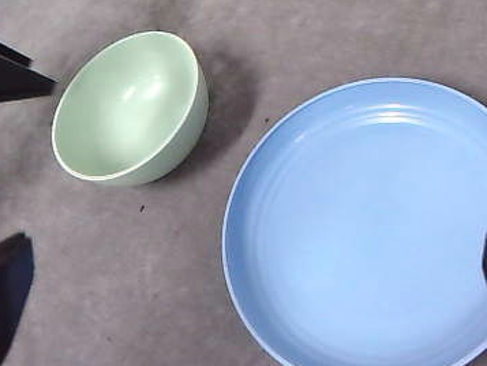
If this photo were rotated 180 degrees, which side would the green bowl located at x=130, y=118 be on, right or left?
right
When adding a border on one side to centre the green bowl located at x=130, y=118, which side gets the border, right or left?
left
